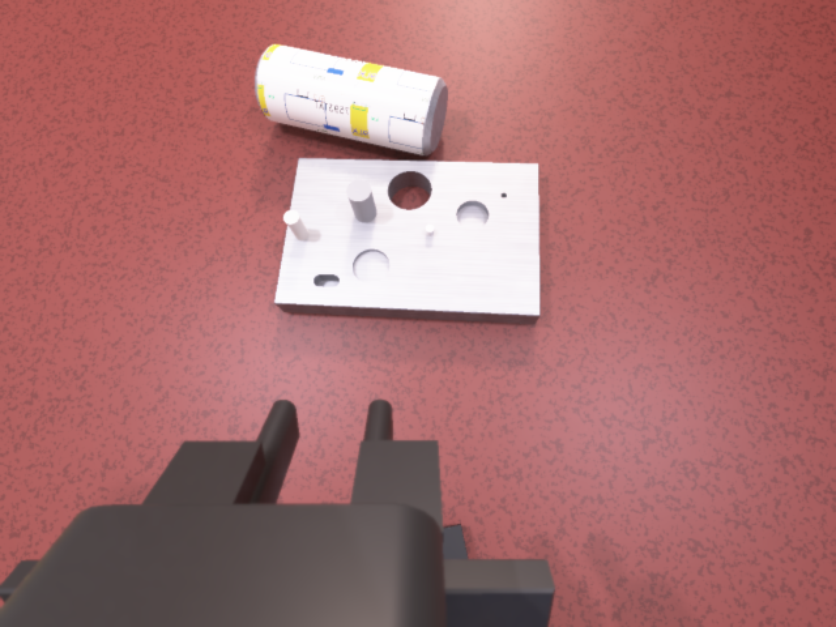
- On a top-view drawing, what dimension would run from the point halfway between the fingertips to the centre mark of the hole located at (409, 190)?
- 0.17 m
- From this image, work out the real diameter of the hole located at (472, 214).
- 0.02 m
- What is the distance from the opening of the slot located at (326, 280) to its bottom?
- 0.01 m
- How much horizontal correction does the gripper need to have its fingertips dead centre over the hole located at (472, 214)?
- 0.16 m
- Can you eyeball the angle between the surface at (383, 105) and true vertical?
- 54°
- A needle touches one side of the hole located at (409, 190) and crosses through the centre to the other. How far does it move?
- 0.03 m
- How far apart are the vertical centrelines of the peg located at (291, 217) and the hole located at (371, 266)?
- 0.05 m
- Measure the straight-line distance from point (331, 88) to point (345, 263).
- 0.12 m
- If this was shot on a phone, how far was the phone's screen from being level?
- 18°
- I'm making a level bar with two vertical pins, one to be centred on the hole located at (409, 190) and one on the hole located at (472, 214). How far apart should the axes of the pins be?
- 0.05 m
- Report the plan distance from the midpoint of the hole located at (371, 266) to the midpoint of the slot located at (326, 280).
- 0.03 m
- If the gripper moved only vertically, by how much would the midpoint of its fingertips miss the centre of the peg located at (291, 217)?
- 0.16 m
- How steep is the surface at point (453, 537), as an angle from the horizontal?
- 0°
